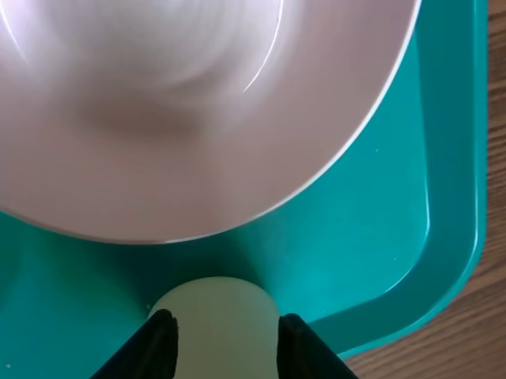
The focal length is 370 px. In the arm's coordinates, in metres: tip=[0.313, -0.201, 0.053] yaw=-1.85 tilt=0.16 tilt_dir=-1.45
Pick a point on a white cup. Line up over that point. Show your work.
White cup: at (209, 327)
Where the gripper would land: (205, 227)
Error right in the picture ≈ -0.001 m
Error up in the picture ≈ -0.017 m
Picture right, in the arm's axes = (cos(yaw), sin(yaw)) = (cos(-1.85), sin(-1.85)) = (-0.276, -0.961)
Picture up, in the arm's axes = (-sin(yaw), cos(yaw)) = (0.961, -0.276)
Move = error right · picture right + error up · picture up = -0.001 · (-0.276, -0.961) + (-0.017) · (0.961, -0.276) = (-0.016, 0.006) m
Goal = tip + move = (0.313, -0.201) + (-0.016, 0.006) = (0.297, -0.195) m
Distance to move = √((-0.016)² + 0.006²) = 0.017 m
Lined up before the move (within 0.02 m)? 0.017 < 0.02, so yes
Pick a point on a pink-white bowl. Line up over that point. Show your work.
Pink-white bowl: at (148, 96)
Where the gripper would land: (205, 227)
Error right in the picture ≈ -0.018 m
Error up in the picture ≈ 0.052 m
Picture right, in the arm's axes = (cos(yaw), sin(yaw)) = (cos(-1.85), sin(-1.85)) = (-0.276, -0.961)
Picture up, in the arm's axes = (-sin(yaw), cos(yaw)) = (0.961, -0.276)
Move = error right · picture right + error up · picture up = -0.018 · (-0.276, -0.961) + 0.052 · (0.961, -0.276) = (0.055, 0.003) m
Goal = tip + move = (0.313, -0.201) + (0.055, 0.003) = (0.368, -0.198) m
Distance to move = √(0.055² + 0.003²) = 0.055 m
Lined up before the move (within 0.02 m)? 0.055 ≥ 0.02, so no
